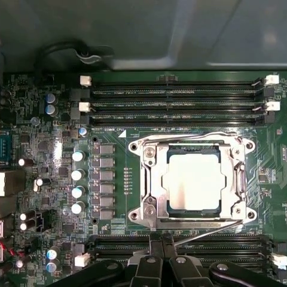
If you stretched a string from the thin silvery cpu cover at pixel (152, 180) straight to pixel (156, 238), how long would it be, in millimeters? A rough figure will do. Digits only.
49
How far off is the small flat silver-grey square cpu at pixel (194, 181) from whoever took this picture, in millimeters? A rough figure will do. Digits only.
183
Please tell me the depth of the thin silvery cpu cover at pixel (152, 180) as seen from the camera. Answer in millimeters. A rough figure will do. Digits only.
186
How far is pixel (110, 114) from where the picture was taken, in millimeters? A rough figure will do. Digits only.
193
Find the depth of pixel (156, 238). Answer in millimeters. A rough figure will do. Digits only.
147
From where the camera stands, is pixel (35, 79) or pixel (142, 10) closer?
pixel (142, 10)
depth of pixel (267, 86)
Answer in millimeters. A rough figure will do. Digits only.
185
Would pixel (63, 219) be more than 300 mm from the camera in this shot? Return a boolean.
False
